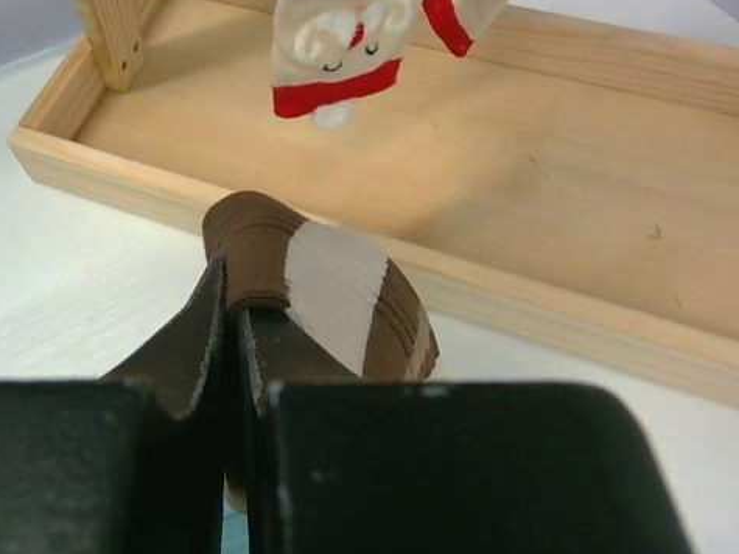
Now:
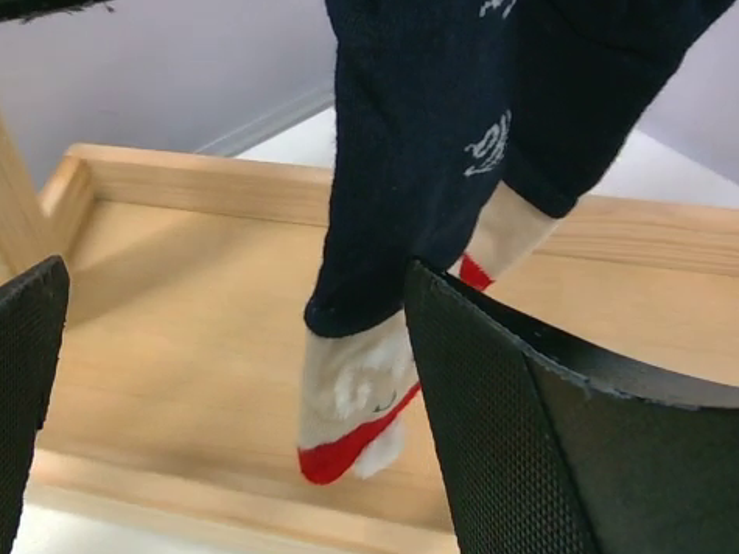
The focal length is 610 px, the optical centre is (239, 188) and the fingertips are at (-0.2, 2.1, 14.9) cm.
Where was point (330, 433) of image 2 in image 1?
[293, 76]
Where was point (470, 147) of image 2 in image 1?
out of view
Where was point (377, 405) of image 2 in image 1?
[326, 63]
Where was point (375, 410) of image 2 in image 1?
[325, 67]
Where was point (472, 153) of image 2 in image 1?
out of view
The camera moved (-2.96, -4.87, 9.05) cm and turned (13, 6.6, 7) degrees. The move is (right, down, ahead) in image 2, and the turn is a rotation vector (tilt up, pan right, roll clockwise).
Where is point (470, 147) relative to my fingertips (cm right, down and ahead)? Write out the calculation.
Match in image 1: out of view, so can't triangulate
Estimated depth ≈ 13.6 cm
Right of the camera = (x - centre x) × depth / focal length = (470 - 239) × 13.6 / 610 = 5.2 cm
Down from the camera = (y - centre y) × depth / focal length = (147 - 188) × 13.6 / 610 = -0.9 cm
Offset = (right, down, depth) - fingertips = (5.2, -0.9, 13.6) - (-0.2, 2.1, 14.9) = (5.4, -3.0, -1.3) cm
Between the fingers? no
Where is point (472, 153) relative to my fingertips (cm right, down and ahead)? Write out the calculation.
Match in image 1: out of view, so can't triangulate
Estimated depth ≈ 13.8 cm
Right of the camera = (x - centre x) × depth / focal length = (472 - 239) × 13.8 / 610 = 5.3 cm
Down from the camera = (y - centre y) × depth / focal length = (153 - 188) × 13.8 / 610 = -0.8 cm
Offset = (right, down, depth) - fingertips = (5.3, -0.8, 13.8) - (-0.2, 2.1, 14.9) = (5.5, -2.9, -1.1) cm
Between the fingers? no
